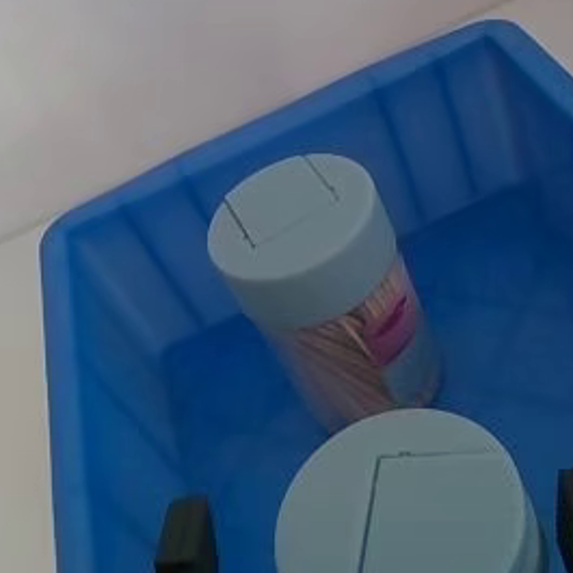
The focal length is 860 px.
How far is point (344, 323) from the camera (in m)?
0.215
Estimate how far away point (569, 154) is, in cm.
26.4
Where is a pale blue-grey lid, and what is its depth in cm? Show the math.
Position in the image: (299, 238)
Opposite edges: (226, 279), (380, 202)
Size in pixels = √((380 - 226)² + (279 - 202)²) = 172 px
Real size ≈ 4.2 cm
Distance = focal length · real size / size in pixels = 860 · 4.2 / 172 = 21.0 cm
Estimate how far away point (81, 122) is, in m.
0.391
